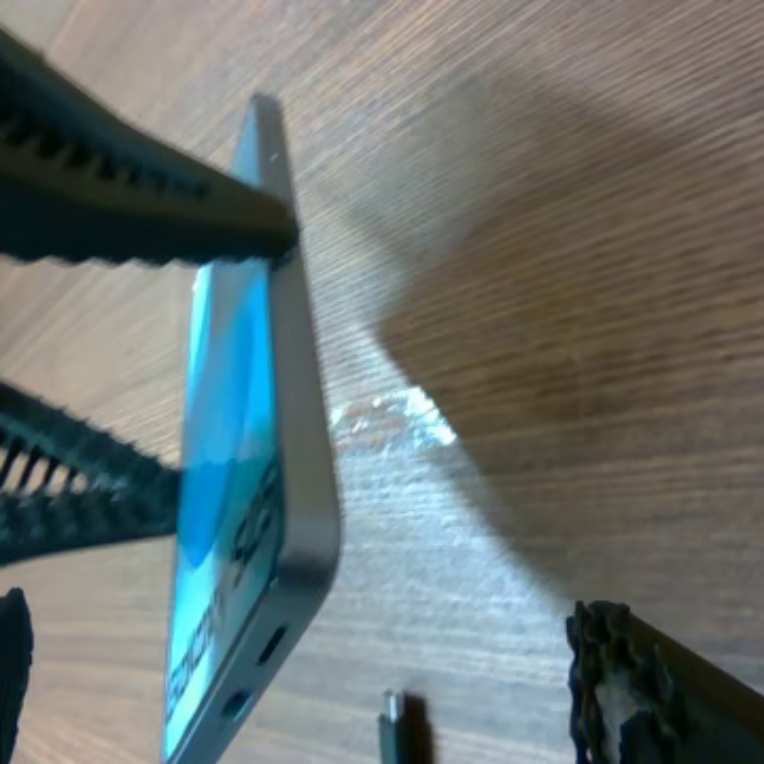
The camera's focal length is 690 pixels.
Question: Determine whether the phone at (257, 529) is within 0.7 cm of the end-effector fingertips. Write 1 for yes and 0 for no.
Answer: 0

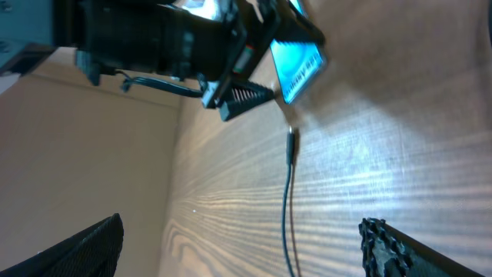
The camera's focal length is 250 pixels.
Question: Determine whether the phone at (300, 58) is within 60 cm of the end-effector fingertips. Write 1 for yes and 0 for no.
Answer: 1

